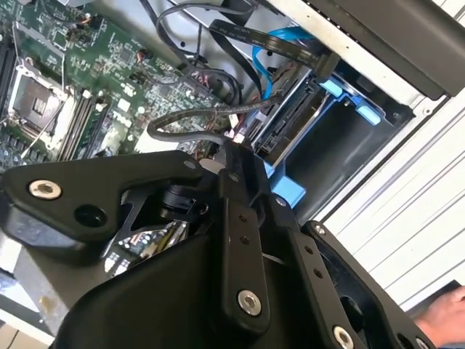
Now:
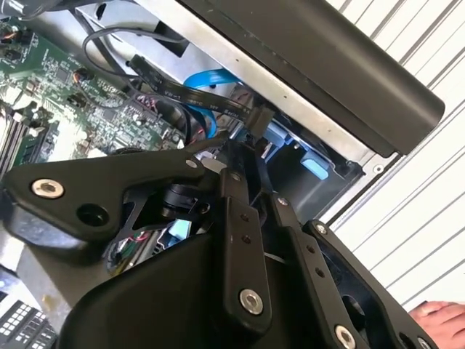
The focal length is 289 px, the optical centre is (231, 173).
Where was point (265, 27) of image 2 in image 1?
out of view
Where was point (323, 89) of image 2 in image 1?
[381, 39]
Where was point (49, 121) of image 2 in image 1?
[111, 97]
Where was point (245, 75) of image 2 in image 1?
[314, 29]
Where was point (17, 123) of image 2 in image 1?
[84, 101]
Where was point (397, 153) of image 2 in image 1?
[446, 96]
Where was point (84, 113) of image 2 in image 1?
[142, 90]
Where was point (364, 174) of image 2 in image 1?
[414, 116]
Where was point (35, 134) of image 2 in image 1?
[100, 110]
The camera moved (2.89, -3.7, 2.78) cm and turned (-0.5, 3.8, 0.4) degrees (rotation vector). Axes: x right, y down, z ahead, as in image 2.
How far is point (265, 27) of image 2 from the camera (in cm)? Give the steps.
In image 1: out of view, so can't triangulate
Depth by eye ≈ 12.7 cm
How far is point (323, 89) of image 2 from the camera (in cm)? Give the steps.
In image 1: (381, 39)
Lens distortion: small
Corrected for the turn = (381, 39) rotated by (0.5, -3.8, -0.4) degrees = (357, 39)
Disparity in y = 39 - 89 = -50 px
Pixels from centre = 39 - 173 = -134 px
Depth = (focal length * move down - pixels from centre * move ahead) / disparity = (289 * (-3.7) - (-134) * 2.78) / (-50) = (-1069.3 - (-372.52)) / (-50) = -696.78 / (-50) = 13.9 cm
